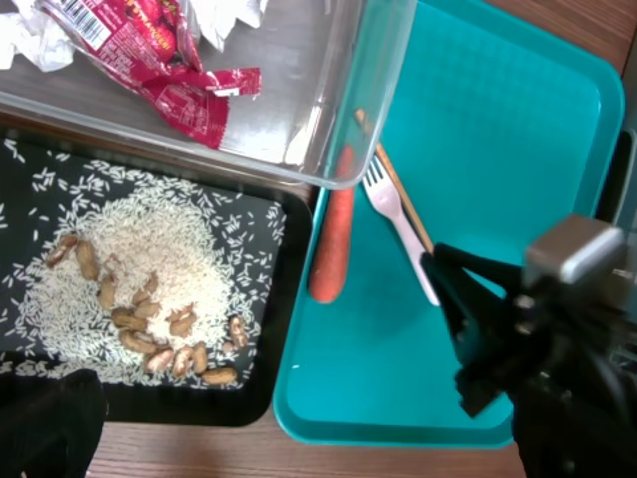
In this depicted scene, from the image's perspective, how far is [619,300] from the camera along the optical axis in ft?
0.717

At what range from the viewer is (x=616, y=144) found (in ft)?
1.473

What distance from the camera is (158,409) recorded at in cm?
33.7

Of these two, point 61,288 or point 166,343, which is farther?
point 166,343

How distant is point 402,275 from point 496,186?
13.0cm

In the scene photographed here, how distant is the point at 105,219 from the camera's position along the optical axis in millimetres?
309

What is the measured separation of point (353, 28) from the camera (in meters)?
0.342

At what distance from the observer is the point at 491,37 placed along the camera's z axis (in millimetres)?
399

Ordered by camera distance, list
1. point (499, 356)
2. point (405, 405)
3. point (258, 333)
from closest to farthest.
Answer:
point (499, 356) < point (258, 333) < point (405, 405)

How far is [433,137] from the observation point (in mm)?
392

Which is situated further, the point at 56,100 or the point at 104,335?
the point at 104,335

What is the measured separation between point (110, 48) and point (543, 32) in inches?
14.64

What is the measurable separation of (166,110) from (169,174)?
56 millimetres

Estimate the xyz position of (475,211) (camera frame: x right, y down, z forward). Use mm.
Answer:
(152, -26, 419)

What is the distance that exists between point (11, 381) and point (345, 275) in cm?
26.2

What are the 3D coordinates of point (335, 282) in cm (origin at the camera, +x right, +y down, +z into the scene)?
(1.3, 3.5, 35.4)

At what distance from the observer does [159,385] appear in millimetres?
343

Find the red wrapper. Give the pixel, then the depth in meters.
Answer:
(157, 60), 0.278 meters
